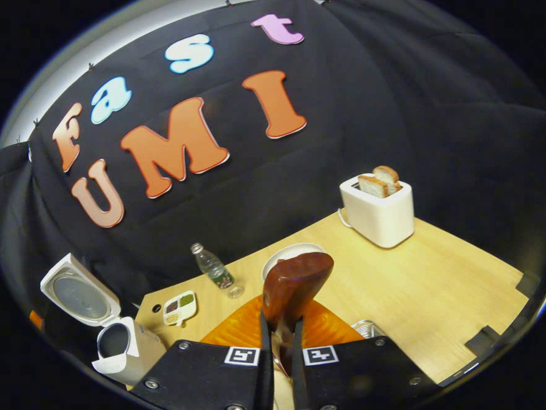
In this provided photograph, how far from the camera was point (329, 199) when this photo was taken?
2.738ft

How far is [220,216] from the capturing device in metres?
0.763

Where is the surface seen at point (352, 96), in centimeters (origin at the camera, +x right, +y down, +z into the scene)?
(34.5, -54.2, 69.2)

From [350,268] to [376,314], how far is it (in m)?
0.177

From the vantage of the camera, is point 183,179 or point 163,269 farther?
point 163,269

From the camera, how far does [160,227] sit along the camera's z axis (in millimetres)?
726

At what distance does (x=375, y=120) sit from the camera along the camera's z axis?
29.34 inches

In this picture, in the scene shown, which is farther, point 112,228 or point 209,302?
point 112,228

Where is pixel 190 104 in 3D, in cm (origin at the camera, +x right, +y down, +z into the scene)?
(-30.9, -42.0, 60.0)

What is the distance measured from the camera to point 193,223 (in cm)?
74.9

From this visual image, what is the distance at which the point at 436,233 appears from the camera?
0.406 metres

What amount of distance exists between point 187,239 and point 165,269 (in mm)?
243

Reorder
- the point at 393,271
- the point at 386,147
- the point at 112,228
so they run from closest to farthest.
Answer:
1. the point at 393,271
2. the point at 112,228
3. the point at 386,147

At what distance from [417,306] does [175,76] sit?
3.539ft

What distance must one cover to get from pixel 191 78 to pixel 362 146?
78.9 centimetres

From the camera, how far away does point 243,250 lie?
0.833 m

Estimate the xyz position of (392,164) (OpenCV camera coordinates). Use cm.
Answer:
(58.6, -22.6, 82.8)

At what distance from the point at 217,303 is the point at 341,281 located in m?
0.390

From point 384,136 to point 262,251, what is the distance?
2.637 ft

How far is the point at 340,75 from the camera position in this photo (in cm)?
65.0

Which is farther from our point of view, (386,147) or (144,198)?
(386,147)

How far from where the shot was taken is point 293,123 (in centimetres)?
70.1

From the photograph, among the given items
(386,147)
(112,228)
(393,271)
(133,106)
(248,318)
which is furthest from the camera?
(386,147)
